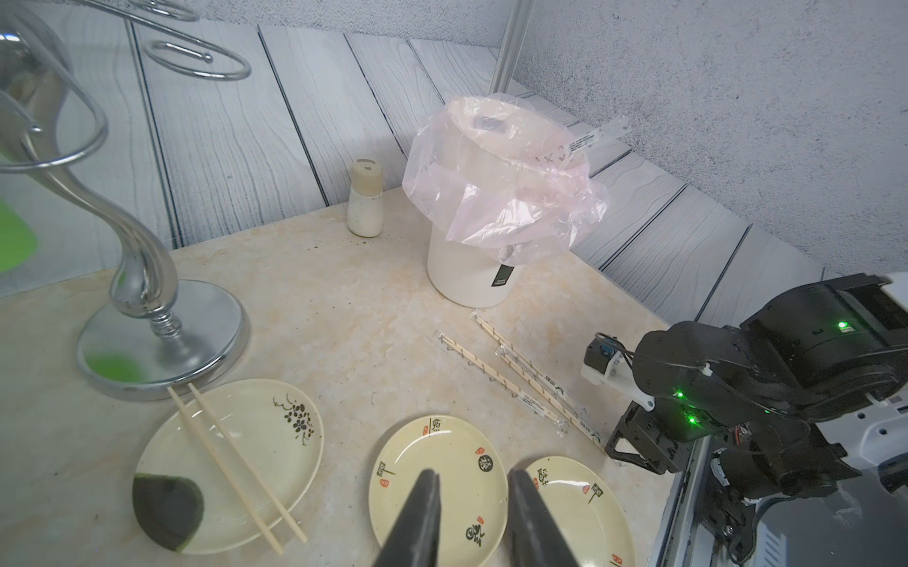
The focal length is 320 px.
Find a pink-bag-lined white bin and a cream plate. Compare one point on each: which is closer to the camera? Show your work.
Pink-bag-lined white bin: pixel (467, 274), depth ≈ 47.6 cm
Cream plate: pixel (294, 467), depth ≈ 32.3 cm
Depths: 32.3 < 47.6
Closer: cream plate
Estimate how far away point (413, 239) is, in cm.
59.7
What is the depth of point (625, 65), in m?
0.596
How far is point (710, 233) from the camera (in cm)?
61.0
